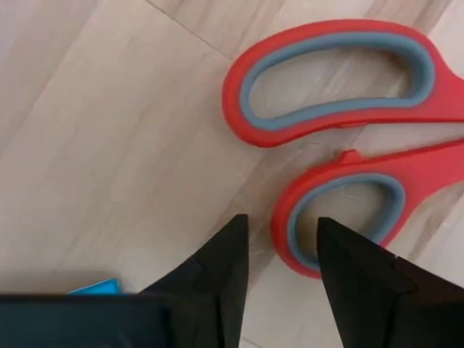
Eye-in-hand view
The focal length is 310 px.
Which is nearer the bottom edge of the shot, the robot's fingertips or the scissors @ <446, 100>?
the robot's fingertips
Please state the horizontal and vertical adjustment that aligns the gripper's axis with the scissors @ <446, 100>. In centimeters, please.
right by 5.1, up by 4.3
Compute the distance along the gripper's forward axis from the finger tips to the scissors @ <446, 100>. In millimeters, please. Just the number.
5
